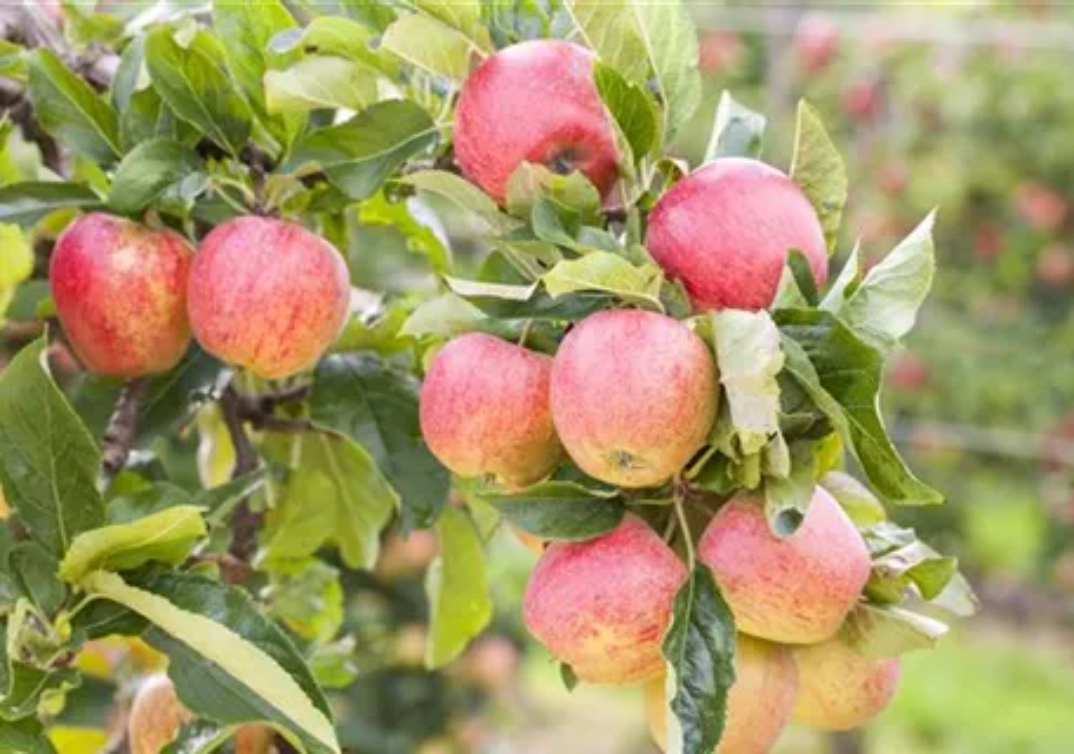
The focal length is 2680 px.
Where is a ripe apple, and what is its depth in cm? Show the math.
Pixel: (733, 234)
Edge pixels: (648, 239), (820, 227)
Size in pixels = √((820 - 648)² + (239 - 227)²) = 172 px
Physical size ≈ 7.2 cm
Distance from the camera = focal length × physical size / size in pixels = 2680 × 7.2 / 172 = 112.2 cm
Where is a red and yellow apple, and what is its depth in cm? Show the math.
Pixel: (632, 397)
Edge pixels: (627, 309), (637, 486)
Size in pixels = √((637 - 627)² + (486 - 309)²) = 177 px
Physical size ≈ 7.2 cm
Distance from the camera = focal length × physical size / size in pixels = 2680 × 7.2 / 177 = 109.0 cm
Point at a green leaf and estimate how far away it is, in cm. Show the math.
Pixel: (849, 397)
Edge pixels: (797, 309), (912, 503)
Size in pixels = √((912 - 797)² + (503 - 309)²) = 226 px
Physical size ≈ 9.1 cm
Distance from the camera = focal length × physical size / size in pixels = 2680 × 9.1 / 226 = 107.9 cm
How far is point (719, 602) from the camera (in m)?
1.111
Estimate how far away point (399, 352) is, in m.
1.388
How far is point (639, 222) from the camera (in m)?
1.170
